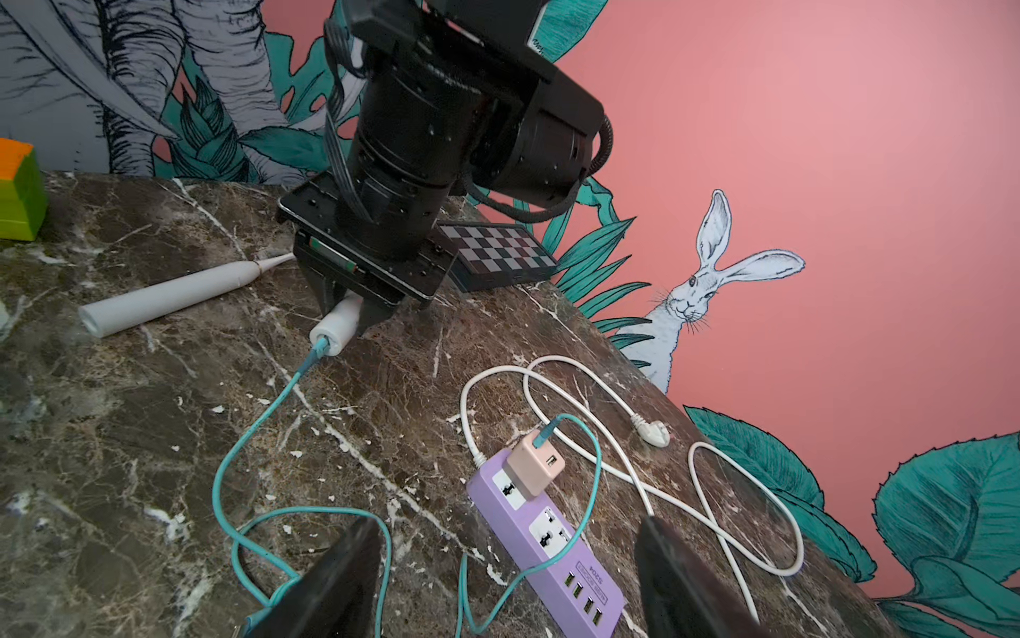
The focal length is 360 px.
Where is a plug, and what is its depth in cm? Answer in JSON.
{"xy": [536, 466], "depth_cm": 30.4}
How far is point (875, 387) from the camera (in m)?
0.510
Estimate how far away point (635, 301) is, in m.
0.680
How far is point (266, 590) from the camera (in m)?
0.228
